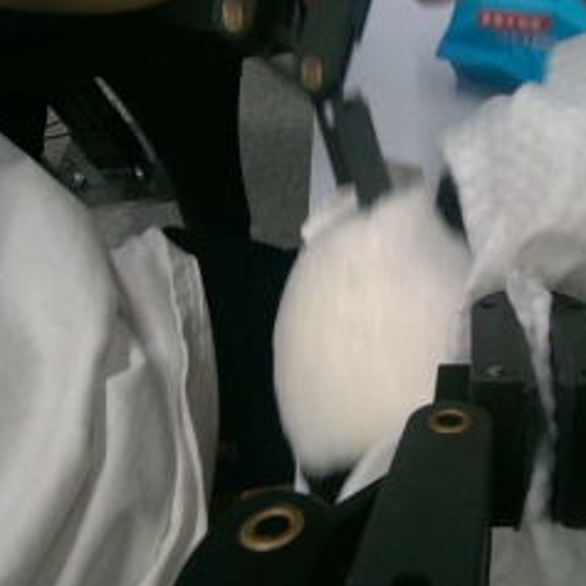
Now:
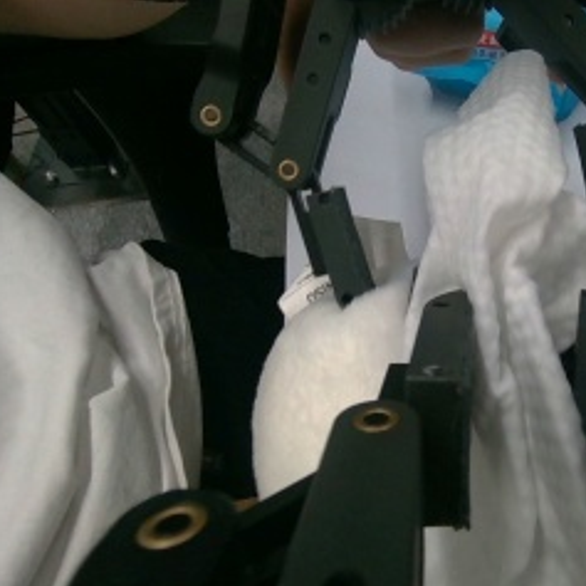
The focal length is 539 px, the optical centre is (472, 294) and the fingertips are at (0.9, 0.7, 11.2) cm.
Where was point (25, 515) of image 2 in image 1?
[39, 493]
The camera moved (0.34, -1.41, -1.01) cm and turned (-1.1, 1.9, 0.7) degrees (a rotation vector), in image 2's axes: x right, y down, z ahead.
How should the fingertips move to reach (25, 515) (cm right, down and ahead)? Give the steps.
Same point in image 1: (39, 493)
Lens distortion: small
With the camera's turn undone = (39, 493) rotated by (1.1, -1.9, -0.7) degrees = (15, 492)
Parallax in y = 492 - 515 = -23 px
Pixels from centre = 492 - 294 = 198 px
Depth = (focal length × move down - pixels from centre × move ahead) / parallax = (539 × (-1.41) - 198 × (-1.01)) / (-23) = (-759.99 - (-199.98)) / (-23) = -560.01 / (-23) = 24.3 cm
Right of the camera ≈ -20.3 cm
Down from the camera ≈ 10.1 cm
Offset = (right, down, depth) - fingertips = (-20.3, 10.1, 24.3) - (0.9, 0.7, 11.2) = (-21.2, 9.4, 13.1) cm
Would the fingertips close on that exact spot? no
